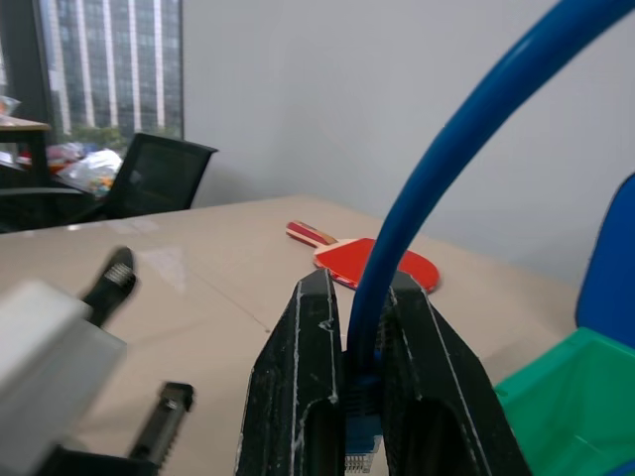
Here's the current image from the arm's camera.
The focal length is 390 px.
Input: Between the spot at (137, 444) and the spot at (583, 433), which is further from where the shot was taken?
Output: spot at (583, 433)
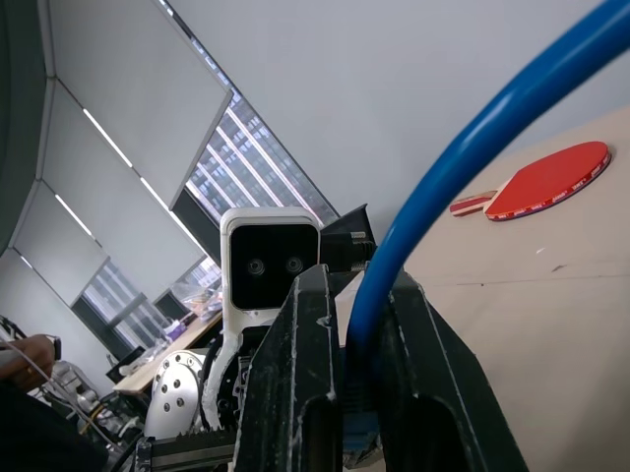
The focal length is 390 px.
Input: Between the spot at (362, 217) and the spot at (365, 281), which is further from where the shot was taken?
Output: spot at (362, 217)
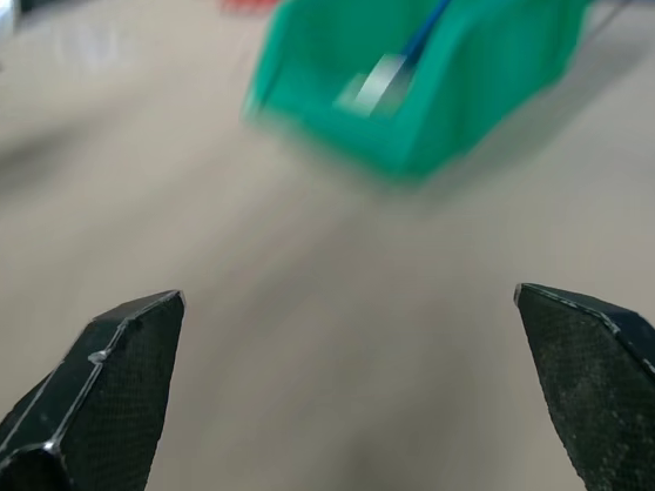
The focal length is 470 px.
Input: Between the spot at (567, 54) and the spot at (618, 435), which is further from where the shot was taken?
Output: spot at (567, 54)
